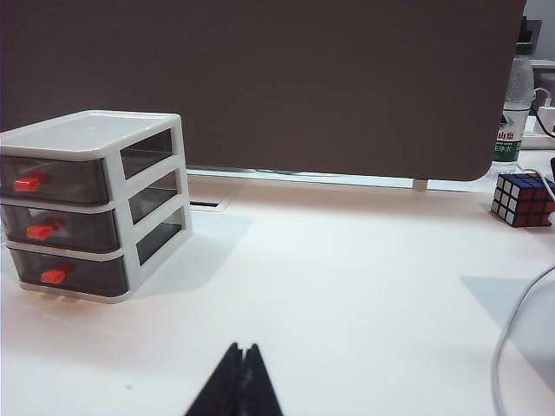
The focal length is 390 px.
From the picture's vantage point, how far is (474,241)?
0.527m

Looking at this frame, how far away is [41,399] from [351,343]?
250 mm

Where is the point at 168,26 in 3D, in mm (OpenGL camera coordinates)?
(-180, 285, -626)

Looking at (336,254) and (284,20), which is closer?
(336,254)

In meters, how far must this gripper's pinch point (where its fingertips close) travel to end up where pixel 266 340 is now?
0.273

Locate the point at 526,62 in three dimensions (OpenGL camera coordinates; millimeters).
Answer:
(417, 246, -674)

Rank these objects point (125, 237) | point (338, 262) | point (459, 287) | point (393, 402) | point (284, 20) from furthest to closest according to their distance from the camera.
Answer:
point (284, 20), point (338, 262), point (459, 287), point (125, 237), point (393, 402)

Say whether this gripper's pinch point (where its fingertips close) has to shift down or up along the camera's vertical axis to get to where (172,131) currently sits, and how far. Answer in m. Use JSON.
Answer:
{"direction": "up", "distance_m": 0.126}

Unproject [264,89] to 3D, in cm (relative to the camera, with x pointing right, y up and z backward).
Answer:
(-2.8, 19.1, -64.2)

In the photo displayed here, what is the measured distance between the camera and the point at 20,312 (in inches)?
15.34

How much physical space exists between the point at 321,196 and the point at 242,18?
304 millimetres

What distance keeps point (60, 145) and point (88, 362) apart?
0.627ft

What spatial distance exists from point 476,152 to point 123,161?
521 millimetres

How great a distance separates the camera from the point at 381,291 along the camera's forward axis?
0.423 meters

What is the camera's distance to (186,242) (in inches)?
20.55

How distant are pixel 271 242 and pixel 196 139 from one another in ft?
0.942

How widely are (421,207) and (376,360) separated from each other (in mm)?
353

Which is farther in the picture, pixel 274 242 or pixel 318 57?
pixel 318 57

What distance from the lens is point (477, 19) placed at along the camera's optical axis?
54.5cm

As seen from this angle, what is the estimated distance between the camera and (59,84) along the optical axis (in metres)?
0.708

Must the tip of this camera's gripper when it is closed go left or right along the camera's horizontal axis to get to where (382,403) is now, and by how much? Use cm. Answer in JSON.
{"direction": "right", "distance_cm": 8.4}

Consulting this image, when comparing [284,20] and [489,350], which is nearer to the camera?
[489,350]

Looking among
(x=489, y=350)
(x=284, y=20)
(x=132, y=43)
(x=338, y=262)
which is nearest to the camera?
(x=489, y=350)

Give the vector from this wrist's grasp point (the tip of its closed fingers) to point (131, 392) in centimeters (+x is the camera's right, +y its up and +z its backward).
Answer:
(-10.7, -10.5, -20.8)

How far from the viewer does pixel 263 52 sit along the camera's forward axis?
616 mm

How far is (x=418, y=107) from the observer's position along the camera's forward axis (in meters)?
0.611

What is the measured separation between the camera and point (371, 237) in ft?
1.751
